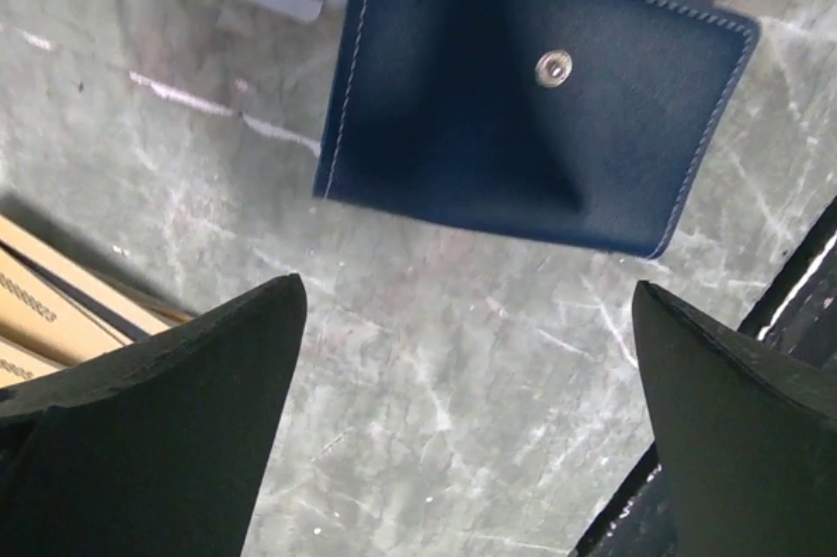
In the pointing direction, the distance still to close between the jaws and the navy card holder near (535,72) is two inches.
